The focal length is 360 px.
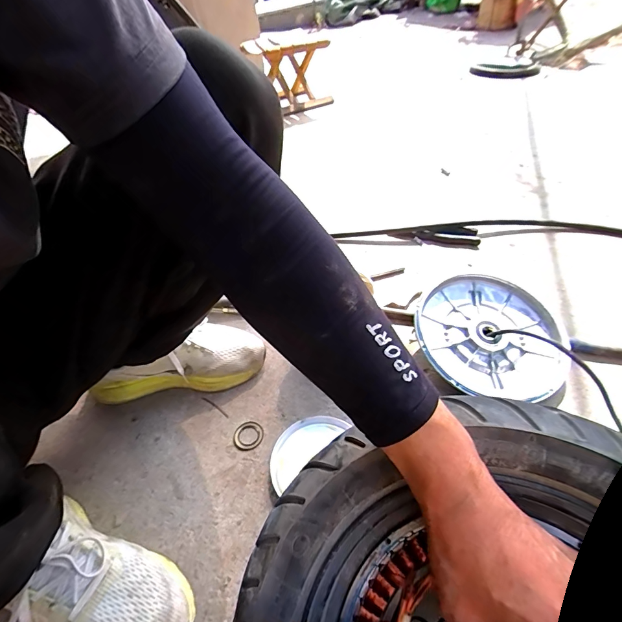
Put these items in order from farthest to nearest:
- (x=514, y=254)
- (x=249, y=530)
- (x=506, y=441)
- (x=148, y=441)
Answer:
(x=514, y=254) > (x=148, y=441) > (x=249, y=530) > (x=506, y=441)

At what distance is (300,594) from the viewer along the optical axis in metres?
0.262

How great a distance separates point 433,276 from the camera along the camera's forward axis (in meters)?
0.730

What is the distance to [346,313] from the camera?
0.728 ft

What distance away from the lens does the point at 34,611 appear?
0.323 m

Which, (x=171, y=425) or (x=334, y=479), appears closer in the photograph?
(x=334, y=479)

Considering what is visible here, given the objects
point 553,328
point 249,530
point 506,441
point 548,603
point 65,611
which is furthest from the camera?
point 553,328

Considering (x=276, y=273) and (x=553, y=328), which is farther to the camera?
(x=553, y=328)

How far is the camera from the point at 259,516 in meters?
0.430

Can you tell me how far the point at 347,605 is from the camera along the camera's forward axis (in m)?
0.274

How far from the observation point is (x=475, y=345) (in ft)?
1.803

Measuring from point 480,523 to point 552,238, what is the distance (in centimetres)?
80.7

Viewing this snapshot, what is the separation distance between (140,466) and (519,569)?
0.451 metres

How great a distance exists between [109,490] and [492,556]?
17.93 inches

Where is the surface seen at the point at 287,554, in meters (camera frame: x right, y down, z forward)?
(-0.018, 0.182, 0.271)

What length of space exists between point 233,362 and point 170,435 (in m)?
0.132

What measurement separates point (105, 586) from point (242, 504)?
15.1cm

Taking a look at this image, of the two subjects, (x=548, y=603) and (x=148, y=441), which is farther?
(x=148, y=441)

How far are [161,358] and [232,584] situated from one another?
0.919ft

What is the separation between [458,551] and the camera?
8.32 inches

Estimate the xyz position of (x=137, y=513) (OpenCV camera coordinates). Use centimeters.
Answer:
(-21.3, 24.8, 44.5)

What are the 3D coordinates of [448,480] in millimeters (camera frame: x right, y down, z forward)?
(81, 100, 214)

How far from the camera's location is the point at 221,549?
409mm
